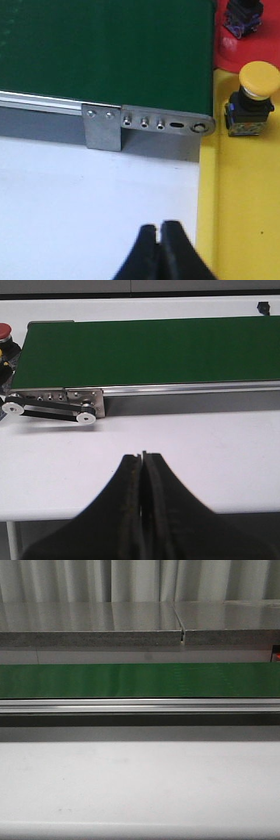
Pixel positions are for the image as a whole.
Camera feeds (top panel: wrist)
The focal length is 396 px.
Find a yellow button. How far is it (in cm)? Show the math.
Position in the image: (260, 80)
Edges: (246, 65), (273, 93)
Apparent size = sqrt((273 - 246)^2 + (93 - 65)^2) = 39 px
Real size ≈ 3.6 cm
Distance from the camera = focal length * real size / apparent size = 396 * 3.6 / 39 = 36.6 cm
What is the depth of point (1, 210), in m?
0.346
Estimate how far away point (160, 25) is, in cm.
38.4
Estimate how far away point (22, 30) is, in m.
0.365
